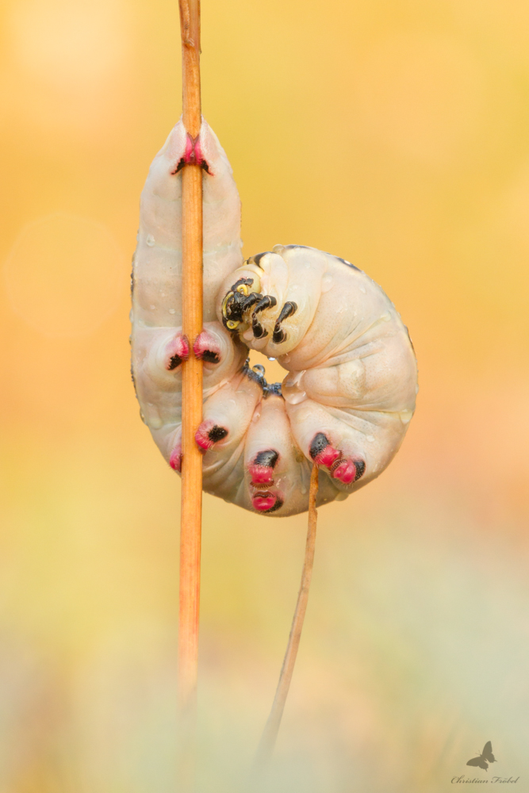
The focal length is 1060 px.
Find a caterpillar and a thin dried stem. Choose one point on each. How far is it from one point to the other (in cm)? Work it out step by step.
Caterpillar: at (277, 323), depth ~ 10.3 cm
Thin dried stem: at (293, 638), depth ~ 9.8 cm
Difference across the image ~ 3.0 cm
Depth difference = 10.3 - 9.8 = 0.5 cm
Distance = sqrt(difference across the image**2 + depth difference**2) = sqrt(3.0**2 + 0.5**2) = 3.0 cm
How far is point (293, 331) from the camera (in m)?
0.10
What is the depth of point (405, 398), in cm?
10.8
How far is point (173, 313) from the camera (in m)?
0.10
